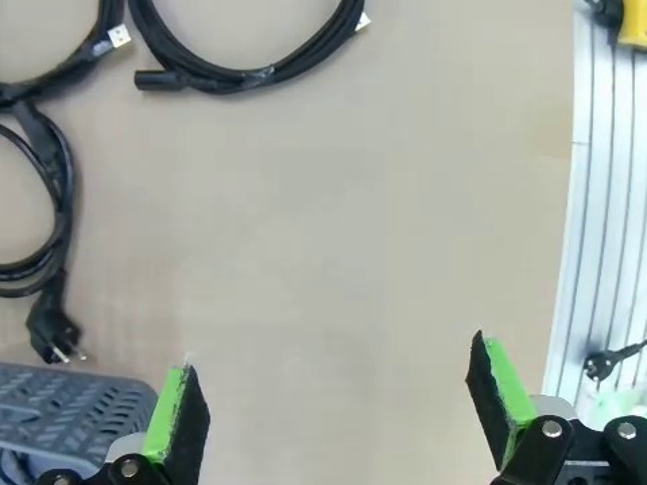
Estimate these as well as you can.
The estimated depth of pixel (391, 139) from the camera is 0.323 m.
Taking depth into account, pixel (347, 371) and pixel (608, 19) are 0.462 m apart.
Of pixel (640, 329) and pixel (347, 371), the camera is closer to pixel (347, 371).
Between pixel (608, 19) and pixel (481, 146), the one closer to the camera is pixel (481, 146).
